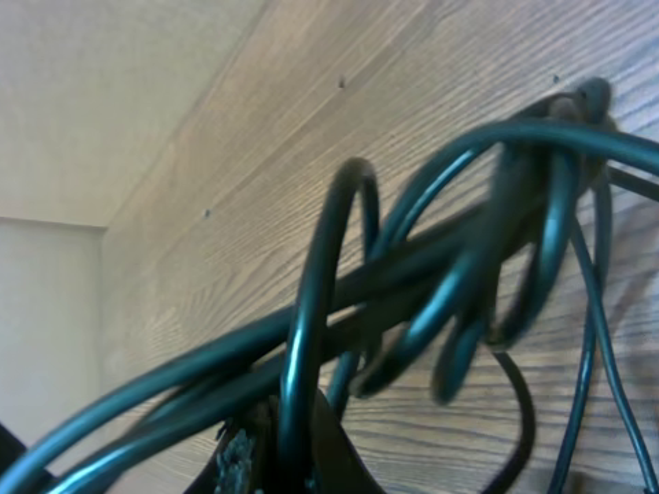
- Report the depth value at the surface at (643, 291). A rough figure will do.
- ~19 centimeters
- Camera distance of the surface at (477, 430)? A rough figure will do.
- ~25 centimeters
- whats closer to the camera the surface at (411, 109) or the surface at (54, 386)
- the surface at (411, 109)
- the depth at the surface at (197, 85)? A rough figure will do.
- ~57 centimeters
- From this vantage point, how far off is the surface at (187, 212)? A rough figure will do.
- ~60 centimeters
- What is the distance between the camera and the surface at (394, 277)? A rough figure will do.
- ~9 centimeters
